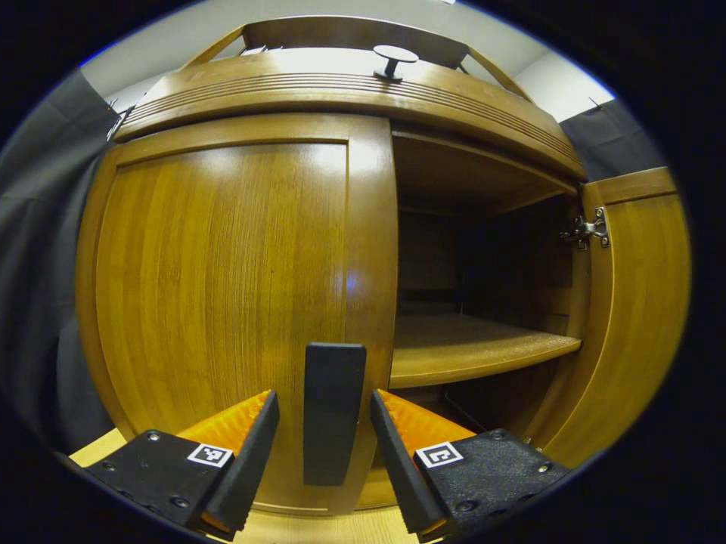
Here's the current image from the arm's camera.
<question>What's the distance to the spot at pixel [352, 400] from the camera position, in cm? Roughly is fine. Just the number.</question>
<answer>11</answer>
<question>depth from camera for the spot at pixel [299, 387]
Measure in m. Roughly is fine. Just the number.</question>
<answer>0.14</answer>
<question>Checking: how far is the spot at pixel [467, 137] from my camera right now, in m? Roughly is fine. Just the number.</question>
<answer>0.18</answer>
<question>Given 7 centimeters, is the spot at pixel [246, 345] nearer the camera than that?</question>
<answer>no</answer>
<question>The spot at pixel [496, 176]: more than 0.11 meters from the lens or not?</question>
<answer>yes</answer>
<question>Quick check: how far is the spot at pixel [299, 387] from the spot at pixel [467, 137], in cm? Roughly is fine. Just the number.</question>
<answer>27</answer>
